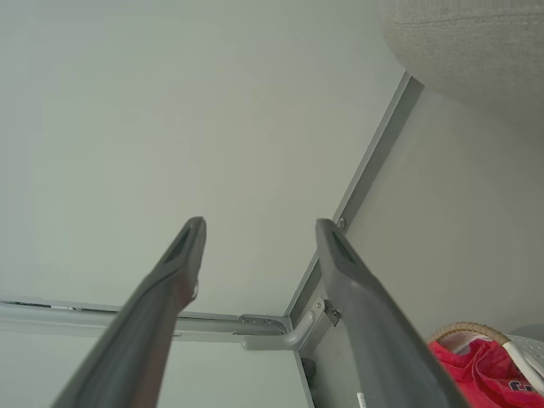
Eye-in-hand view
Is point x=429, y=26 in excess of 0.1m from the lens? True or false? true
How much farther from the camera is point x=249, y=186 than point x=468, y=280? Point x=249, y=186 is 0.193m farther back.
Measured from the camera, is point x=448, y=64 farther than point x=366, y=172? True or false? false
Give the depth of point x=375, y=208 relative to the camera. Estimated at 0.763m.
